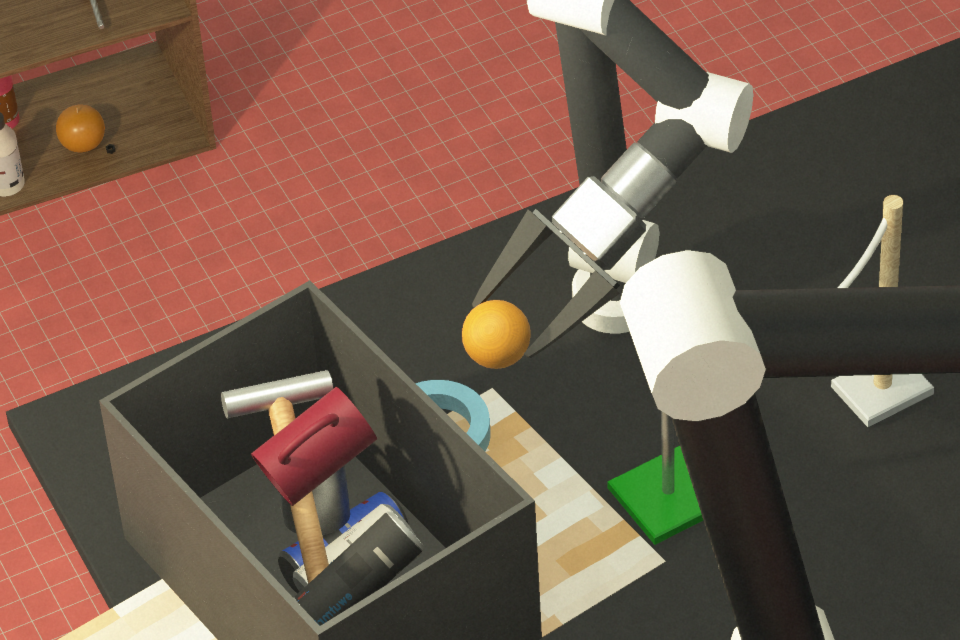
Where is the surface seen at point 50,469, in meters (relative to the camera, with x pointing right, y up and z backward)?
(-0.459, -0.160, -3.867)

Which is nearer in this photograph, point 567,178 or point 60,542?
point 60,542

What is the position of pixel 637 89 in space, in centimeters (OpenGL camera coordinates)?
(23.0, 33.7, -529.6)

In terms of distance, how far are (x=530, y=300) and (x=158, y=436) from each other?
1.637 feet

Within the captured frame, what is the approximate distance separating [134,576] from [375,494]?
0.869 ft

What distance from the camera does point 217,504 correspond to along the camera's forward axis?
3.821 m

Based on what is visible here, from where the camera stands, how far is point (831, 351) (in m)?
3.019

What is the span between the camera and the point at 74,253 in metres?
5.122

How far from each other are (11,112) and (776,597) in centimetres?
228.7

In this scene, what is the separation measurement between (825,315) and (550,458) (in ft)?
2.848

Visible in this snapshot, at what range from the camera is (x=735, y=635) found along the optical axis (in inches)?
134.99

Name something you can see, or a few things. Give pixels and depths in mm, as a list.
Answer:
- can (360,569): 3565 mm

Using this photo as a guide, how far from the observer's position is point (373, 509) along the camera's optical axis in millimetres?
3738

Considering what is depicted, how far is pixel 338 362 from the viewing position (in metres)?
3.762

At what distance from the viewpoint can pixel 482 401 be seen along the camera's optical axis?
3872mm

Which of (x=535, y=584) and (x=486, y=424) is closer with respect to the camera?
(x=535, y=584)

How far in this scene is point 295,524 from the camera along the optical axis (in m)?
3.629

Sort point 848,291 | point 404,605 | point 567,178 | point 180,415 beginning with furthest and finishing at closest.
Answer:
point 567,178 > point 180,415 > point 404,605 > point 848,291
